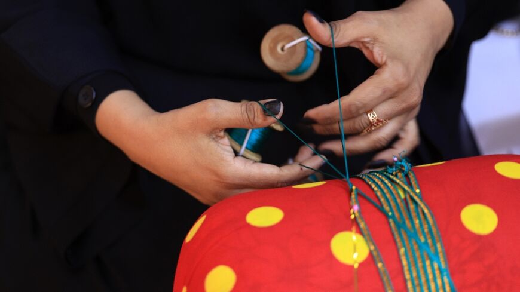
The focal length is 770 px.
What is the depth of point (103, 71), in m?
0.614
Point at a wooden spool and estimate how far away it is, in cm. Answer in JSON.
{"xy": [287, 55], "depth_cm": 57.1}
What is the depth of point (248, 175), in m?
0.536
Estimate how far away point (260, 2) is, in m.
0.612
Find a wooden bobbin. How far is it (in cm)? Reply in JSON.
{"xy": [247, 151], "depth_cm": 55.9}
